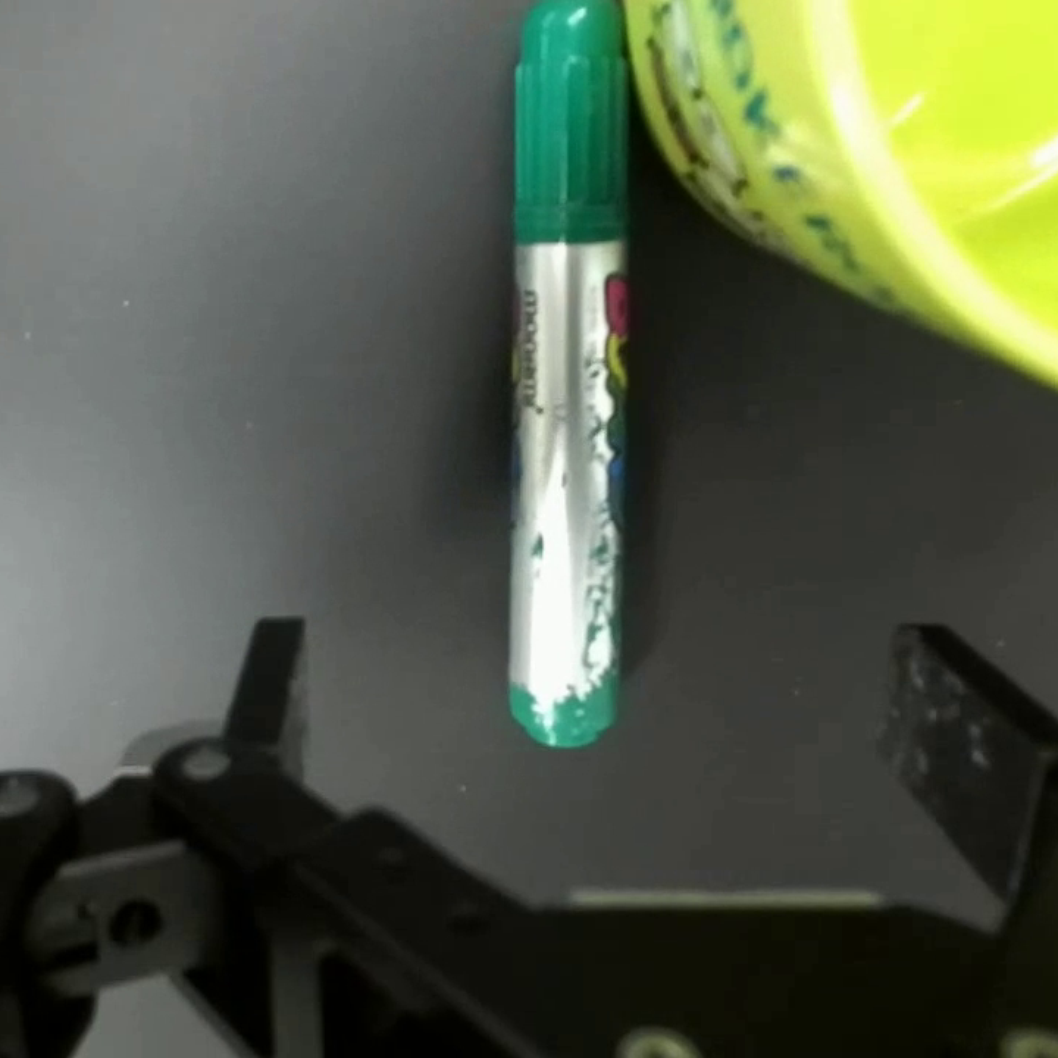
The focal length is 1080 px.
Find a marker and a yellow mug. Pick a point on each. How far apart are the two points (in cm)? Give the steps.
Marker: pixel (567, 78), depth ~ 15.0 cm
Yellow mug: pixel (1038, 166), depth ~ 15.9 cm
Difference across the image ~ 7.1 cm
Depth difference = 15.9 - 15.0 = 0.9 cm
Total distance = sqrt(difference across the image**2 + depth difference**2) = sqrt(7.1**2 + 0.9**2) = 7.2 cm
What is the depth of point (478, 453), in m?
0.190
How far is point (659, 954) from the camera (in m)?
0.088
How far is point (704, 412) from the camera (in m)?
0.185
